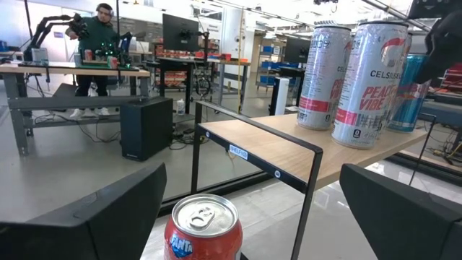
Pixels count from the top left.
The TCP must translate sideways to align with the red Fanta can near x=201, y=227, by 3.5 cm to the left.
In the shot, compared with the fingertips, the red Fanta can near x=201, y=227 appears lower.
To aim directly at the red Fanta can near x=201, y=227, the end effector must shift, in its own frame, down.
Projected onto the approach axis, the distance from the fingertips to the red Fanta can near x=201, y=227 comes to 4.5 cm.
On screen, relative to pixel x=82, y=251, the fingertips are higher.
